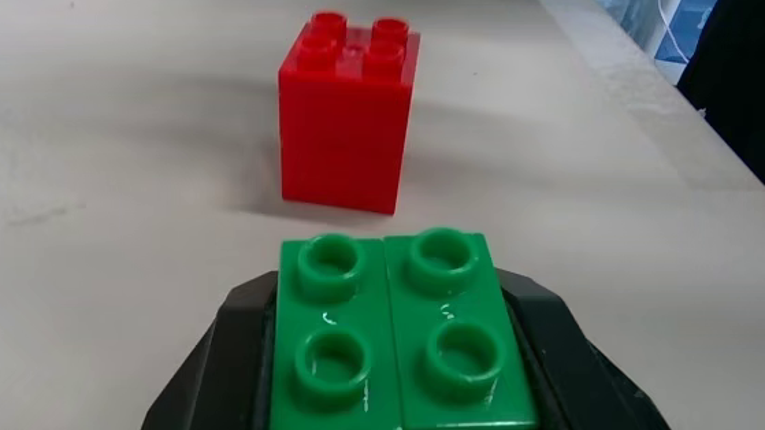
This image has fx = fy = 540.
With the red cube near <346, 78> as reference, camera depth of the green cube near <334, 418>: closer.
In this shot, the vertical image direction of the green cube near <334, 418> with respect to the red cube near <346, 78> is down.
